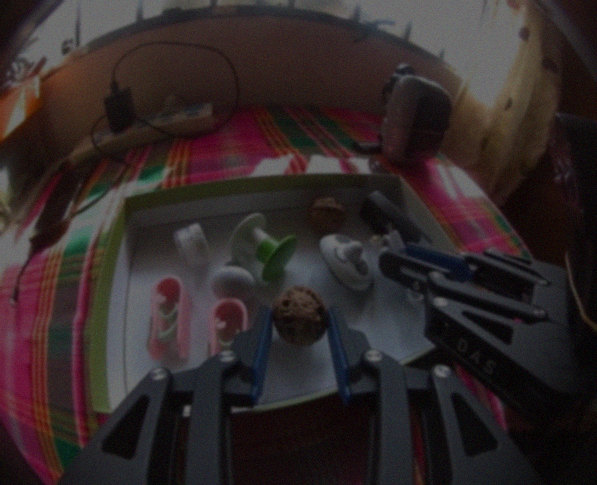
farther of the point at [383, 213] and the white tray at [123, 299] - The point at [383, 213].
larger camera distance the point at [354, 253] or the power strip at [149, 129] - The power strip at [149, 129].
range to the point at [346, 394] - 6 cm.
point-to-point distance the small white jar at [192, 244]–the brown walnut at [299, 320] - 8 cm.
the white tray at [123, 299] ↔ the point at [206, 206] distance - 9 cm.
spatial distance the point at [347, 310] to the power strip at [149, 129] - 34 cm.
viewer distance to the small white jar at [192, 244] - 13 cm.
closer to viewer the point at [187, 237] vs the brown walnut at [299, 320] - The brown walnut at [299, 320].
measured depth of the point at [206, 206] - 17 cm.
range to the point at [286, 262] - 15 cm.
